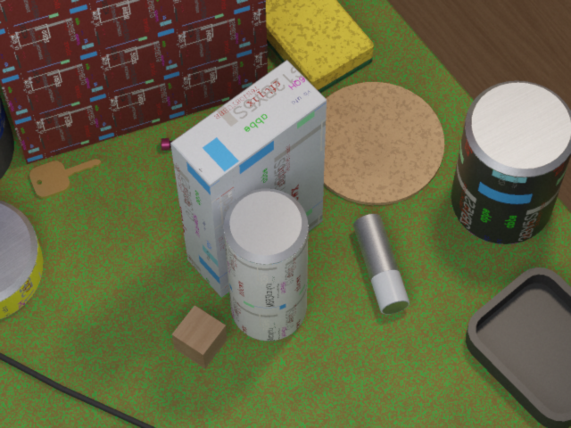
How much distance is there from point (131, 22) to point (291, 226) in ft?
0.604

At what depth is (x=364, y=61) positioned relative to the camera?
115.6 cm

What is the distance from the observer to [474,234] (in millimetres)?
1093

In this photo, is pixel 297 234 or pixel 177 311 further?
pixel 177 311

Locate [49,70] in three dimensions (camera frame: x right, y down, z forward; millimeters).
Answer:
(-160, -97, 1033)

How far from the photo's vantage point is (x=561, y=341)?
105.8cm

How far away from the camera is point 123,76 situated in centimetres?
107.0

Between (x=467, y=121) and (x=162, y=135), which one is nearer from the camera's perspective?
(x=467, y=121)

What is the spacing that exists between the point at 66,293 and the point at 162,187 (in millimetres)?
107

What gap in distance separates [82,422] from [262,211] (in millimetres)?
204

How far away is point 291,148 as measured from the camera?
971mm

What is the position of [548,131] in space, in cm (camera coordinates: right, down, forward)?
(17.4, -5.5, 101.1)

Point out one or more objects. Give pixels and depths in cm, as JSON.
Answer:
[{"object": "block", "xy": [199, 337], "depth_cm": 103.6}, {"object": "can", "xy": [267, 263], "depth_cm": 94.6}]

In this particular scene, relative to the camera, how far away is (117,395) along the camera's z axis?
41.13 inches

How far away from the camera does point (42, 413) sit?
1039 millimetres

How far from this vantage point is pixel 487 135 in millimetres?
1010

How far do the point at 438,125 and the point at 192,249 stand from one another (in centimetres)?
21.4

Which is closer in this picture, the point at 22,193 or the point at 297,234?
the point at 297,234
